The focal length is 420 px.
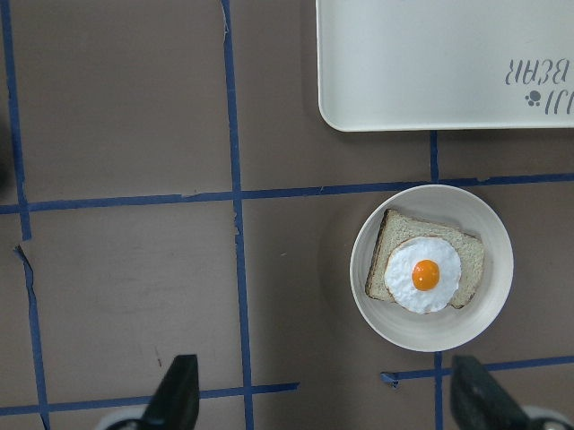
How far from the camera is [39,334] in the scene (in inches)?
18.80

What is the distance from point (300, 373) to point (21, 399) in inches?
12.89

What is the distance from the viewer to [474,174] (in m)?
0.511

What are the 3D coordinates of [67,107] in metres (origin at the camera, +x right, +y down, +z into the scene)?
(-0.247, -0.121, 0.463)

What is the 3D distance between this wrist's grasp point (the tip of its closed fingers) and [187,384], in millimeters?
53

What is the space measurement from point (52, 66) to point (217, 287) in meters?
0.308

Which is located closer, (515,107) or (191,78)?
(191,78)

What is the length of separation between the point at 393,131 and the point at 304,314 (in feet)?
0.806

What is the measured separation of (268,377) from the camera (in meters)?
0.505

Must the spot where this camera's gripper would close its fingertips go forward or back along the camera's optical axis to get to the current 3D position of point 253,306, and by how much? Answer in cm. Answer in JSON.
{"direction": "forward", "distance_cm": 33.7}

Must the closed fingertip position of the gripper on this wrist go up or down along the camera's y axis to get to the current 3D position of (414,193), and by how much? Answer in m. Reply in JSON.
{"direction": "up", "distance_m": 0.085}

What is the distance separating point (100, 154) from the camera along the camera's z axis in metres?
0.470

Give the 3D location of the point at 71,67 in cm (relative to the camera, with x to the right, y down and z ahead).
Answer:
(-24.2, -16.6, 46.0)

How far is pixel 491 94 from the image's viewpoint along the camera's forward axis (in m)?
0.502

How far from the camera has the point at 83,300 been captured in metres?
0.479

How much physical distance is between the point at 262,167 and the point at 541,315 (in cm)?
40.2

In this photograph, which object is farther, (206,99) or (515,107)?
(515,107)

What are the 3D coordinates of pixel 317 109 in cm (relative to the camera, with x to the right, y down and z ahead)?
(3.3, -12.6, 48.7)

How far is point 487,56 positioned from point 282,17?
250 mm

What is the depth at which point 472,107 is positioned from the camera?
50.1 cm

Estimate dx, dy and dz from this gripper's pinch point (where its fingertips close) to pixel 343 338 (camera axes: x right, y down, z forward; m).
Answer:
(0.054, 0.092, 0.350)

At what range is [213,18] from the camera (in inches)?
18.49

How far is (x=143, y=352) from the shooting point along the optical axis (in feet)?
1.607

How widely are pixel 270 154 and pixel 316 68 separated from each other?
0.113 m
